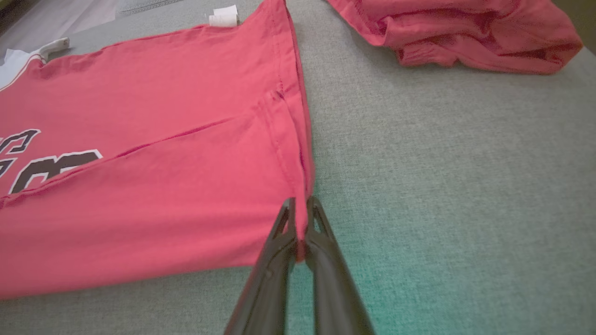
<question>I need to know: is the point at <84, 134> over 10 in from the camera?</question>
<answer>no</answer>
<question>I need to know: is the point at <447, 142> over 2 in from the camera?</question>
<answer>yes</answer>
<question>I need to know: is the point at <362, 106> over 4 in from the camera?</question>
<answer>yes</answer>
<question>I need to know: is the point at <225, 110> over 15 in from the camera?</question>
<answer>no</answer>
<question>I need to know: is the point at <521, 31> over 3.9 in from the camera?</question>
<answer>yes</answer>
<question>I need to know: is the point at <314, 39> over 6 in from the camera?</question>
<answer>yes</answer>
